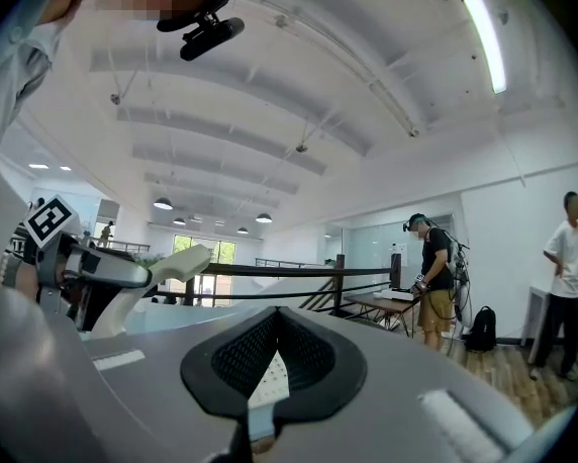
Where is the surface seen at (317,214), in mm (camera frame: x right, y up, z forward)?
(848, 490, 4442)

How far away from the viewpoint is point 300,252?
204.67 inches

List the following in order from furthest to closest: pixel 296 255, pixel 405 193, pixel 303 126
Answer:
pixel 296 255 → pixel 303 126 → pixel 405 193

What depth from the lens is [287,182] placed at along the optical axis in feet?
16.911

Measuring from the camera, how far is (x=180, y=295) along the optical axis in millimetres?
816

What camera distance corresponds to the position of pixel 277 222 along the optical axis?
252.87 inches

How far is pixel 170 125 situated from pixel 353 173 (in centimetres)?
437.4

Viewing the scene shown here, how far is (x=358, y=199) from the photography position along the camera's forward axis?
3.315 meters

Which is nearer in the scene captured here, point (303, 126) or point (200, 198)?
point (303, 126)

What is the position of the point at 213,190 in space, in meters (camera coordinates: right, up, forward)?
(-2.760, 1.528, 5.135)

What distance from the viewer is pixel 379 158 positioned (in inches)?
114.35

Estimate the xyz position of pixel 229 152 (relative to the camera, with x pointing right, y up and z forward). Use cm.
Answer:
(-156.1, 214.7, 365.2)

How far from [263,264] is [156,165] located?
17.677 ft

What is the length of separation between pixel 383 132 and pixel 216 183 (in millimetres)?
5120

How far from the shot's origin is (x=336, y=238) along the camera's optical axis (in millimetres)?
5648

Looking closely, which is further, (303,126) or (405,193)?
(303,126)

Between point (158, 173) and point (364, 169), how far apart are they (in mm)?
6181

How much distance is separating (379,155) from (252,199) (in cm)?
457.6

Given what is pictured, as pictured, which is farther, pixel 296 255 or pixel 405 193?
pixel 296 255

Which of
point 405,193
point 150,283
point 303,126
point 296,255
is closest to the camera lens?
point 150,283

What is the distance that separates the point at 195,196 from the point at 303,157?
4.482m

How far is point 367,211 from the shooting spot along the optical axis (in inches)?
120.90

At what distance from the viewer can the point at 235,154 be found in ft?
12.294
